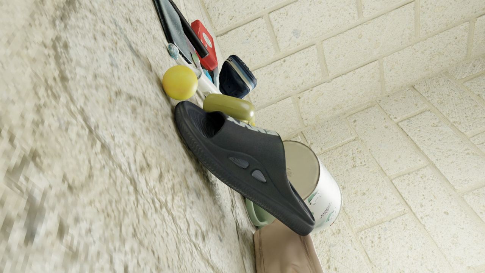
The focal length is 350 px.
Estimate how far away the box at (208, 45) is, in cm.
85.7
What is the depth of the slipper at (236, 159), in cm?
46.1
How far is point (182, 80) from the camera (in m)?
0.379
